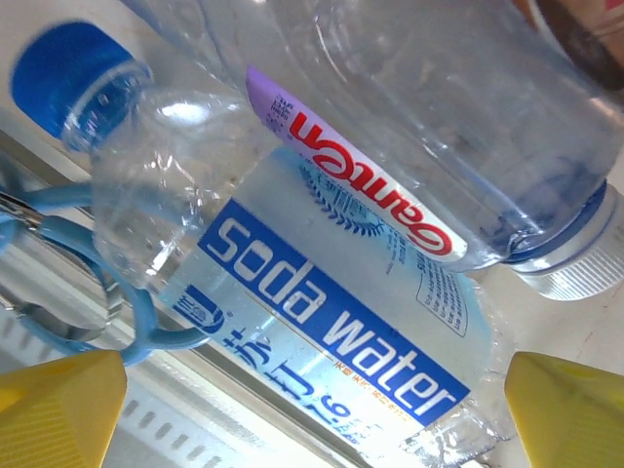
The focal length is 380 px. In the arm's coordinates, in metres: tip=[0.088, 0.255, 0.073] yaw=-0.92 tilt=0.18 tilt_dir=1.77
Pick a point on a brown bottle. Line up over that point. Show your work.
Brown bottle: at (583, 28)
Spot straight below the gripper: (317, 364)
Error right in the image ≈ 0.049 m
Error up in the image ≈ 0.076 m
Image right, in the arm's axes = (cos(yaw), sin(yaw)) = (cos(-0.92), sin(-0.92)) = (0.606, -0.796)
Image up, in the arm's axes = (-sin(yaw), cos(yaw)) = (0.796, 0.606)
Move = error right * image right + error up * image up = 0.049 * (0.606, -0.796) + 0.076 * (0.796, 0.606) = (0.090, 0.007) m
Target = tip + move = (0.088, 0.255) + (0.090, 0.007) = (0.178, 0.262) m
Length of the move = sqrt(0.090^2 + 0.007^2) = 0.090 m
Lined up to begin with (within 0.02 m)? 0.090 >= 0.02, so no
